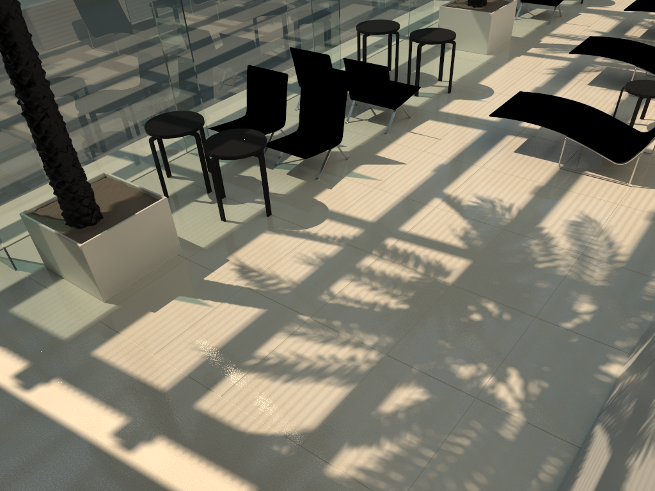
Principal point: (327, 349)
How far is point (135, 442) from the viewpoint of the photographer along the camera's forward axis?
4.15 m

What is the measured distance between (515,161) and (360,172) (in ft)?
6.38

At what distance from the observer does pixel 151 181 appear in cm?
704

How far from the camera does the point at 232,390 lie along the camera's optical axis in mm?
4467

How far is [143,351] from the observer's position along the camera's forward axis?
15.9ft

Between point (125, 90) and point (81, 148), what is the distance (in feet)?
2.85

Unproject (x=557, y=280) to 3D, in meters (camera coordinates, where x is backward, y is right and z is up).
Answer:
(-5.26, 2.17, 0.65)

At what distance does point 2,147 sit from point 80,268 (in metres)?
1.71

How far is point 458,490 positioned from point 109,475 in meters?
2.43

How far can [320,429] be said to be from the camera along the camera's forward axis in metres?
4.15

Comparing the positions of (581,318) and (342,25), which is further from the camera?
(342,25)

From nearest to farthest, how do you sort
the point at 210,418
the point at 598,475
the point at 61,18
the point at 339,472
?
the point at 598,475 → the point at 339,472 → the point at 210,418 → the point at 61,18

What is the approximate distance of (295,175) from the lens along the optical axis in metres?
6.97

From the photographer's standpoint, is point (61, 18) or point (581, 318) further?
point (61, 18)

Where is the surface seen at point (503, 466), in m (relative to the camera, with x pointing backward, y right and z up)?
(-3.85, 1.22, -0.81)

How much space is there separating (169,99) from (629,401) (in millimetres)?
6292

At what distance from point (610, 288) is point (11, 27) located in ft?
17.5

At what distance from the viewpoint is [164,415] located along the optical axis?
4.32 metres

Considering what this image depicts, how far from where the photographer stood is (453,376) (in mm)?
4456

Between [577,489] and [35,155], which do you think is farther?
[35,155]

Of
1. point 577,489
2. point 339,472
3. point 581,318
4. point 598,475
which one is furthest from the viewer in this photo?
point 581,318

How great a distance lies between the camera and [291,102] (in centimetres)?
865

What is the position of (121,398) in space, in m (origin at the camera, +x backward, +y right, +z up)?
(-4.46, -1.65, -0.40)
